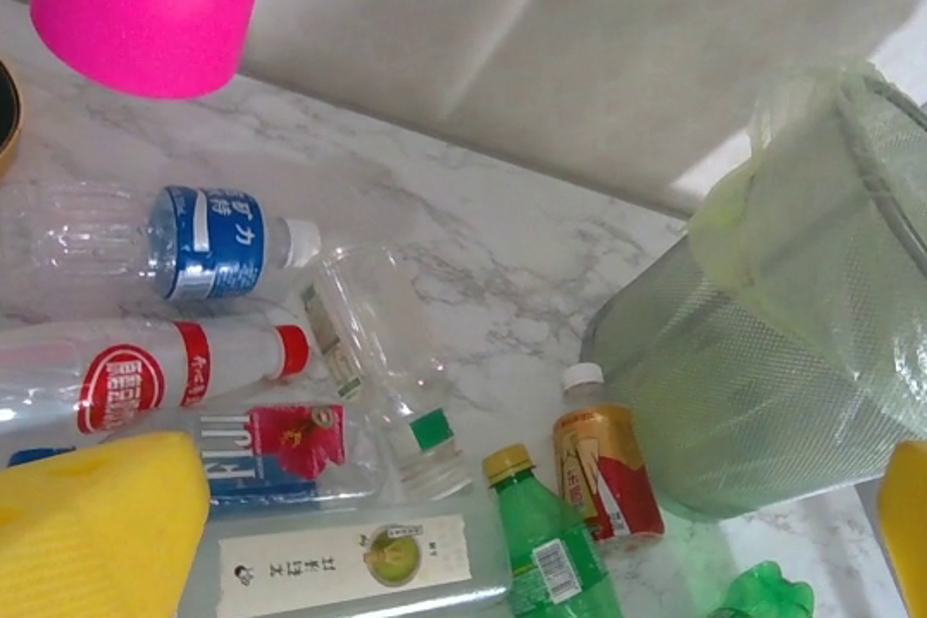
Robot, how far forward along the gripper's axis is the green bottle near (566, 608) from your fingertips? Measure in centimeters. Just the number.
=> 16.4
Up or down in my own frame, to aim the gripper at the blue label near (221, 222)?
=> down
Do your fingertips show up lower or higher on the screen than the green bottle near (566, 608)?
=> Higher
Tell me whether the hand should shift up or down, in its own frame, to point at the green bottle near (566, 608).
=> down
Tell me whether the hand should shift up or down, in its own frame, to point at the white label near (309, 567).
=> down
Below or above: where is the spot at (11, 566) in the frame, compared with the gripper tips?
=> Below
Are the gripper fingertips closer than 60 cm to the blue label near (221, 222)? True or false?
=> True
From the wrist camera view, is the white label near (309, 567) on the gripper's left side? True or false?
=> True
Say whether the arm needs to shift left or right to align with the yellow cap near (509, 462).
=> left
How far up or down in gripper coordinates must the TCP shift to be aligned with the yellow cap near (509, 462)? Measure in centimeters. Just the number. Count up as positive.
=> -24.4
